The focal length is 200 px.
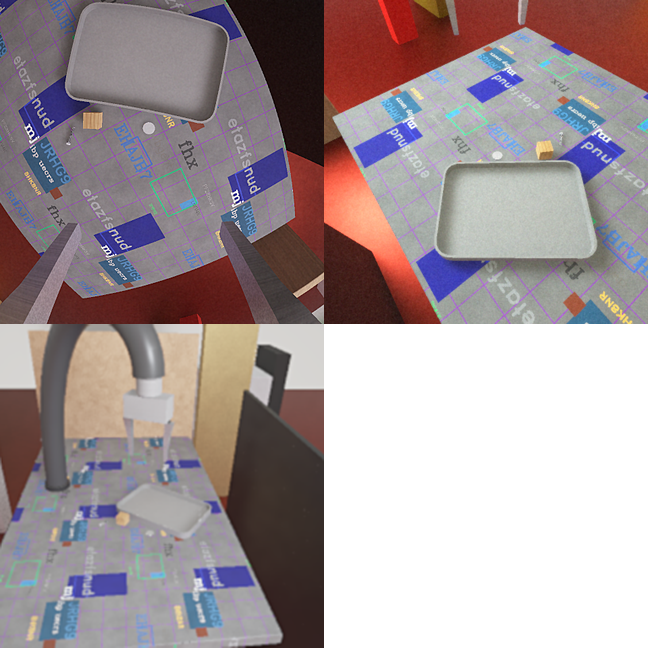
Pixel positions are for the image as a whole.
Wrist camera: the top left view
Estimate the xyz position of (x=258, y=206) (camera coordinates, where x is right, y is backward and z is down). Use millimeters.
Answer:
(232, -425, 104)

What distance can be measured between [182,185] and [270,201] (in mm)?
230

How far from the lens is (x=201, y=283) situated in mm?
1558

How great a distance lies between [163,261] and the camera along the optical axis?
0.454m

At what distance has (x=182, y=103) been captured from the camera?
1.132ft

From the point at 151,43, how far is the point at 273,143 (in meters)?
0.320

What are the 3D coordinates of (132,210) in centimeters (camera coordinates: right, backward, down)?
(-6.3, -40.5, 10.4)

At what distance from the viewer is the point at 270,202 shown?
425 millimetres

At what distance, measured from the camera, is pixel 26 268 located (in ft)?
4.685

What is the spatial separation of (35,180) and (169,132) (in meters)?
0.309

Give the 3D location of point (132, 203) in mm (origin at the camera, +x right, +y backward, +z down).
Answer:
(-62, -400, 86)

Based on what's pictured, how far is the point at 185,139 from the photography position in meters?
0.368

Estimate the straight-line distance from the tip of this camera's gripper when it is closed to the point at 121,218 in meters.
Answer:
0.318

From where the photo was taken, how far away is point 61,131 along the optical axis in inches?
13.62

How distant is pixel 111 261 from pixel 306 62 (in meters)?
0.784

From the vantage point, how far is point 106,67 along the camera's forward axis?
31.6 cm

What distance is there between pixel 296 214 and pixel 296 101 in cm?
127.7

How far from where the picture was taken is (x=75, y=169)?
1.216ft

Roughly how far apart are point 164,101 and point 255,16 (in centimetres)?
54.8
